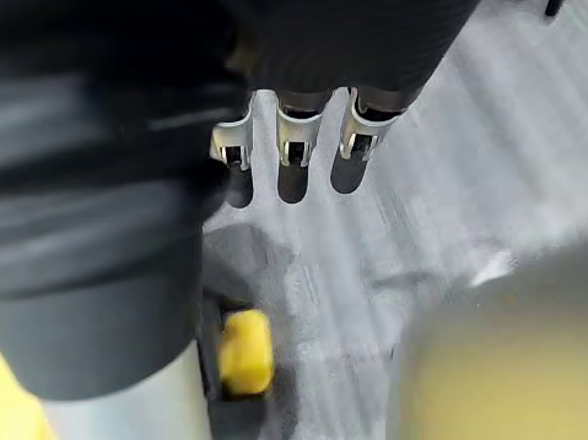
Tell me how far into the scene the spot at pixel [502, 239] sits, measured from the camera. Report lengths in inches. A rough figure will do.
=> 22 in
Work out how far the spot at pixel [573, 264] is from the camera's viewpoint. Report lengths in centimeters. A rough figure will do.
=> 16 cm
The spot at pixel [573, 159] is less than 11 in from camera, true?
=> No
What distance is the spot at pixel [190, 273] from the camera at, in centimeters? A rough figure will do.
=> 7 cm
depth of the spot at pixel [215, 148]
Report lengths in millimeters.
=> 125 mm
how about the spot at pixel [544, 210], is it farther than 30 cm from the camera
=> Yes
